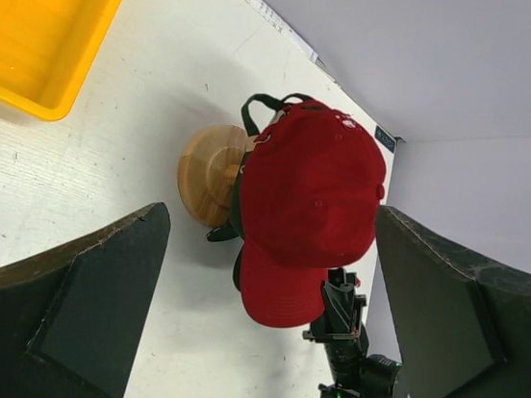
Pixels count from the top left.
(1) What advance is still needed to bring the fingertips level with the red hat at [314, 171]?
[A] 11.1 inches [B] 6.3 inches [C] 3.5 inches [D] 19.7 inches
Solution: [B]
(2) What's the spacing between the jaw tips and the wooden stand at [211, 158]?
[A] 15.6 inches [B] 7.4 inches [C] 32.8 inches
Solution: [A]
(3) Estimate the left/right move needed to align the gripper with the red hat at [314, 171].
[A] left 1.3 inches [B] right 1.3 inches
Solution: [B]
